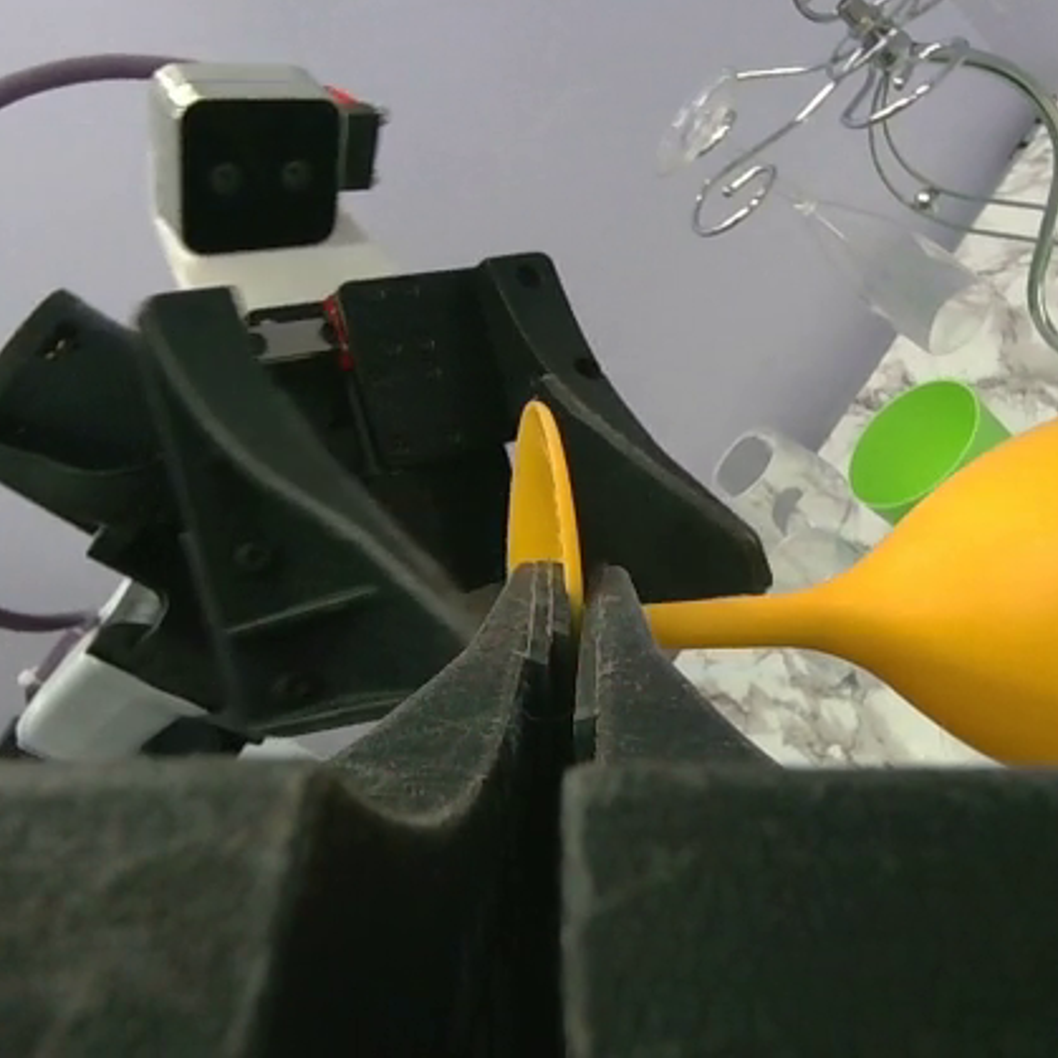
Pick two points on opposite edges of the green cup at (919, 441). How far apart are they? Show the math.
Actual size ≈ 8.2 cm
Edges: (854, 492), (977, 397)
Size in the image = √((977 − 854)² + (492 − 397)²) = 155 px
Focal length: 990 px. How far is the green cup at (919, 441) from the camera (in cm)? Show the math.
Depth = focal length × actual size ÷ size in the image = 990 × 8.2 ÷ 155 = 52.4 cm
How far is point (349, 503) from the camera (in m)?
0.19
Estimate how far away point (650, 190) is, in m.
0.84
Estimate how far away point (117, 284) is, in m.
0.71
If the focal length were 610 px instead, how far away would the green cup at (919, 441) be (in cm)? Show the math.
Depth = focal length × actual size ÷ size in the image = 610 × 8.2 ÷ 155 = 32.3 cm
